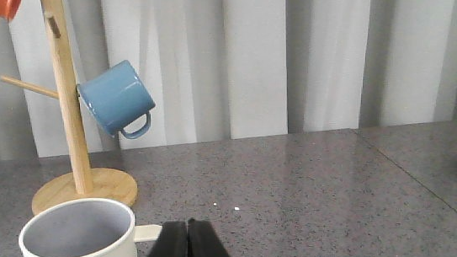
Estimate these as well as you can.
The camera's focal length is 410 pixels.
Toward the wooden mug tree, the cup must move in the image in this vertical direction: up.
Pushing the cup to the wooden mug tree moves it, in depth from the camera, farther
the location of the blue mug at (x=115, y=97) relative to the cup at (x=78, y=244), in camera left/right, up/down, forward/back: 1.0 centimeters to the right, 13.9 centimeters up and 11.4 centimeters forward
